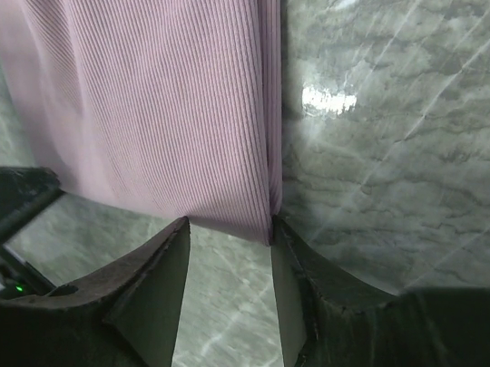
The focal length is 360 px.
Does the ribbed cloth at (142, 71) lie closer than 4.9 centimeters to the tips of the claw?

no

